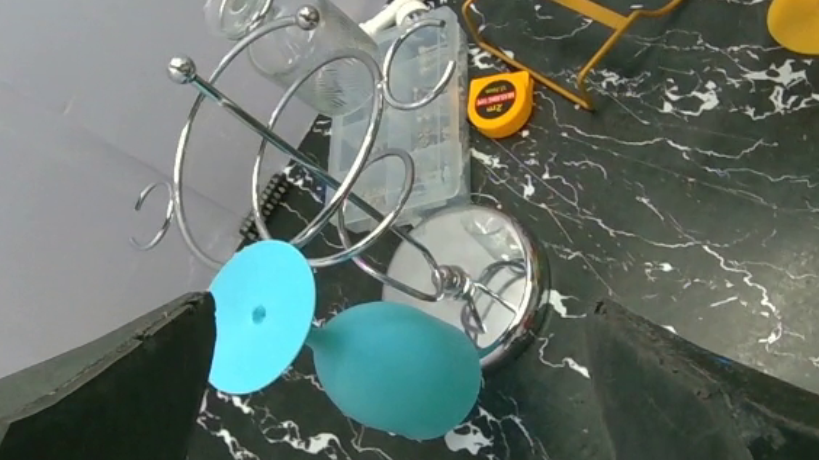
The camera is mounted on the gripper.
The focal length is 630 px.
How far across, left or right, is the chrome rack at pixel column 495, row 261 from the jaws? [cm]

right: 7.3 cm

